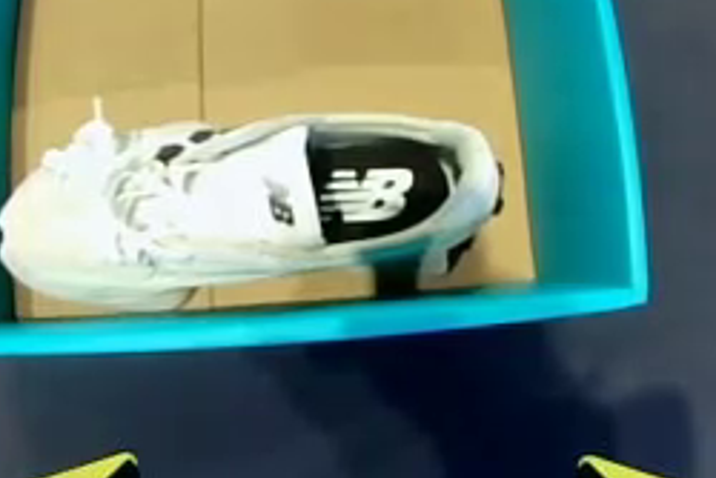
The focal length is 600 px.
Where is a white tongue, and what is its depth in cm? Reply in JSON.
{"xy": [253, 196], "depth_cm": 27.2}
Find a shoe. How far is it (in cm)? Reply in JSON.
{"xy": [138, 218], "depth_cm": 28.7}
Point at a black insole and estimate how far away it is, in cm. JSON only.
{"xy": [382, 187], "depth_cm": 33.4}
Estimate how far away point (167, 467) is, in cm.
37.3
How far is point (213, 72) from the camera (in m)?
0.38
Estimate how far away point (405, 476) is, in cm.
38.2
